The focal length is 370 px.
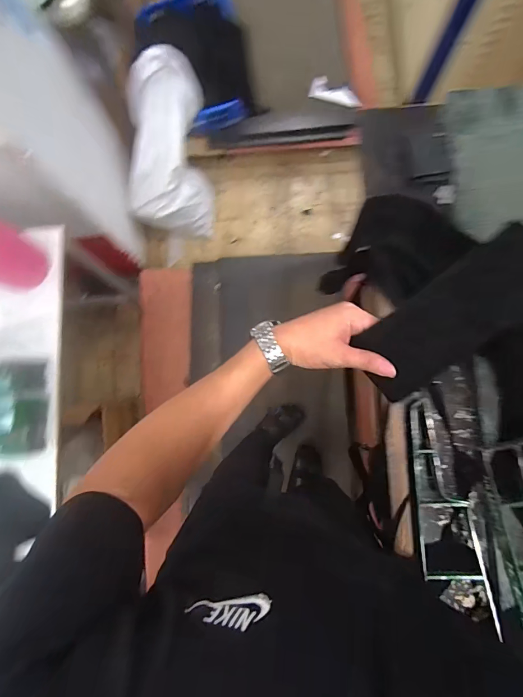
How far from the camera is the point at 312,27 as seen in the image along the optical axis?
1.707 meters

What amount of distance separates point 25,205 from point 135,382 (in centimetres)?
83.2

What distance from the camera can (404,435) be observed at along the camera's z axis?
0.548 meters

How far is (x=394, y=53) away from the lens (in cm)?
167.4

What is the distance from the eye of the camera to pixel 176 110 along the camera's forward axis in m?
1.266

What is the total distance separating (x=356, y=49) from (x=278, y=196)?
2.473 ft

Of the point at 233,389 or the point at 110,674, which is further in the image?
the point at 233,389

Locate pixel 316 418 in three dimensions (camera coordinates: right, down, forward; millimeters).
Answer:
(213, 271, 1419)

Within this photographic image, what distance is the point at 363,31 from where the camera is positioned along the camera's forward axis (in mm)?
1681

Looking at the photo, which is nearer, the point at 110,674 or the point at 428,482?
the point at 110,674

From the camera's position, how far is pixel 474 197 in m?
0.565

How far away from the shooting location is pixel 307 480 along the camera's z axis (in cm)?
138.4

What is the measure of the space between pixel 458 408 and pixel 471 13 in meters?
1.283

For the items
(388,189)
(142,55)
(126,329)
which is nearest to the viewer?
(388,189)

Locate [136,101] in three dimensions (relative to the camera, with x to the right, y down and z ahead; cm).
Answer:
(-42.0, -82.9, 123.8)

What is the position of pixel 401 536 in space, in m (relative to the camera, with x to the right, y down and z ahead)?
(0.199, 0.268, 0.524)

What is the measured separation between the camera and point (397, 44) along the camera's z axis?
1648 millimetres

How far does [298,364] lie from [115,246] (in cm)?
129.1

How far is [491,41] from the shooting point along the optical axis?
114.8 centimetres

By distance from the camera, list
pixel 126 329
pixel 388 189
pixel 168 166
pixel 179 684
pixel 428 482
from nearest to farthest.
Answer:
pixel 179 684, pixel 428 482, pixel 388 189, pixel 168 166, pixel 126 329

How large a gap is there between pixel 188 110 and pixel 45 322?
93.9 centimetres

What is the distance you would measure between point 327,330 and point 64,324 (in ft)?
4.688

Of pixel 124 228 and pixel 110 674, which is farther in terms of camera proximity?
pixel 124 228
